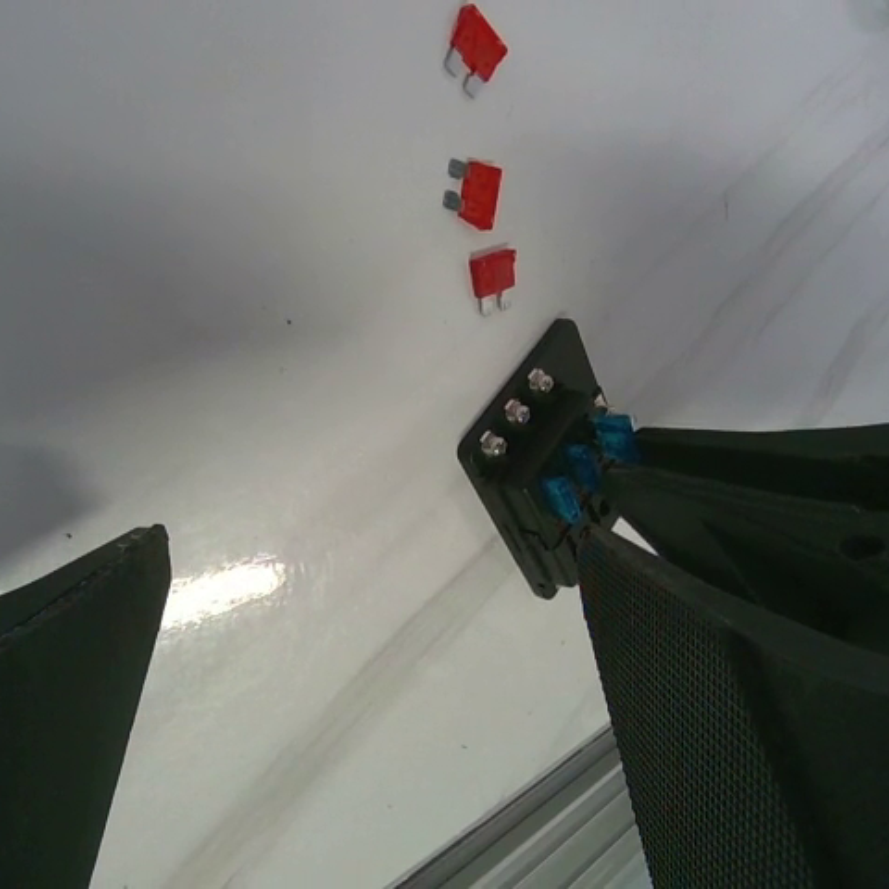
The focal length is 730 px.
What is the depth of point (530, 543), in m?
0.25
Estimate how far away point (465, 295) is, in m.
0.23
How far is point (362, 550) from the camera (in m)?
0.22
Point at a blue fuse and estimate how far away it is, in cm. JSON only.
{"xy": [560, 491], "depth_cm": 23.7}
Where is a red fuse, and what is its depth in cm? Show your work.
Position in the image: (480, 176)
Opposite edges: (467, 220), (477, 162)
Apparent span = √((477 − 467)² + (220 − 162)²) = 59 px
Actual span ≈ 1.8 cm
Depth = focal length × actual span / apparent span = 730 × 1.8 / 59 = 22.3 cm
